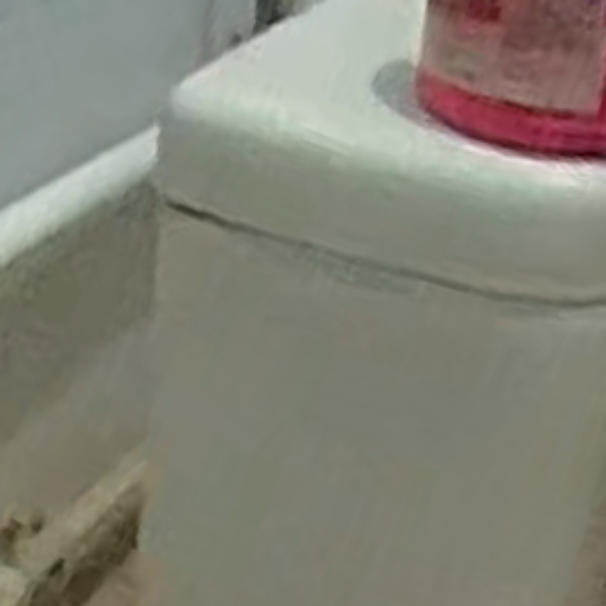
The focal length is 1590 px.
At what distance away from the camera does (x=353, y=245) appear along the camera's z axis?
53.3 cm

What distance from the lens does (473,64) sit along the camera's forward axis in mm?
513

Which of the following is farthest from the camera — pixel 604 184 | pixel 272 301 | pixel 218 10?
pixel 218 10

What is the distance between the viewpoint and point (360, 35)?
66.6 cm

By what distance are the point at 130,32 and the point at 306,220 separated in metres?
0.60

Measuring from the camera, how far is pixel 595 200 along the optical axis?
1.671 feet

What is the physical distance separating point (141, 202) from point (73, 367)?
30.9 centimetres

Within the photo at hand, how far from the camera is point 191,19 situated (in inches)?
41.27

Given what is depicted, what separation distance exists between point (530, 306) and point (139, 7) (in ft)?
1.99

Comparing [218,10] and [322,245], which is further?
[218,10]

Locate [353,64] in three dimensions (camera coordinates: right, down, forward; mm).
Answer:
(20, -98, 661)

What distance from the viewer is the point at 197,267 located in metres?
0.57

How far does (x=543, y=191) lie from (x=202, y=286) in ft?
0.42

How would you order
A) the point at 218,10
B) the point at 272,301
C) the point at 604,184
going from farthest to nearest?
the point at 218,10 > the point at 272,301 > the point at 604,184

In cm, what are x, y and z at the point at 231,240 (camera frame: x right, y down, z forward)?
(-2.5, -2.1, 54.8)

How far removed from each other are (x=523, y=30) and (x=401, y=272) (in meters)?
0.09

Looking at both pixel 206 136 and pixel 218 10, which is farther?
pixel 218 10

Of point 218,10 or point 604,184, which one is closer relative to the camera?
point 604,184

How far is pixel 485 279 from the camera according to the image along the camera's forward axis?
52.3cm

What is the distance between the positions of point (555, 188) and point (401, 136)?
0.179 ft

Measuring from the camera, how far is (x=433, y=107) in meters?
0.53

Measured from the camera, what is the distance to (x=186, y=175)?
1.815 ft

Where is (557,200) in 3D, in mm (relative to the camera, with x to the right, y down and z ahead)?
(79, -32, 511)
